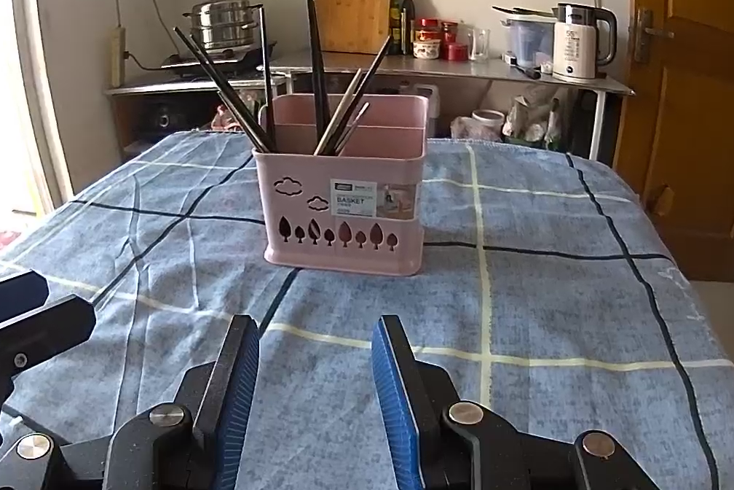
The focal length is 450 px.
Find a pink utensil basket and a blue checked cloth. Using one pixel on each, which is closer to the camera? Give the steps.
Pink utensil basket: pixel (349, 209), depth ≈ 38.7 cm
Blue checked cloth: pixel (559, 314), depth ≈ 31.8 cm
Compare the depths: 31.8 < 38.7
Closer: blue checked cloth
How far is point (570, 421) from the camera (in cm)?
23.1
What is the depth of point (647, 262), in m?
0.36
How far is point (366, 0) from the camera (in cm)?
158.9
